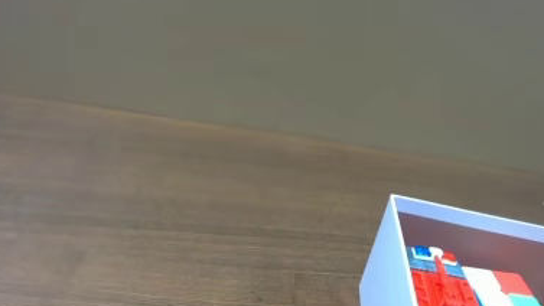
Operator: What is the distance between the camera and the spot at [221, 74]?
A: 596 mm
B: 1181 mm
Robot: A: 596 mm
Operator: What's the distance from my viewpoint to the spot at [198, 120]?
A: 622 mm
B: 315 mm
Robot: A: 622 mm
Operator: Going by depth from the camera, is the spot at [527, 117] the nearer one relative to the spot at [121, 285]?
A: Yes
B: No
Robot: B: No
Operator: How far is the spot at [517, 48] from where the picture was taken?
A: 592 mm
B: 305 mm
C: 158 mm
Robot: A: 592 mm
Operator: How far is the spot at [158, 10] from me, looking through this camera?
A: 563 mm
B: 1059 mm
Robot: A: 563 mm
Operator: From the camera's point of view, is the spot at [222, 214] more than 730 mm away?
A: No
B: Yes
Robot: A: No
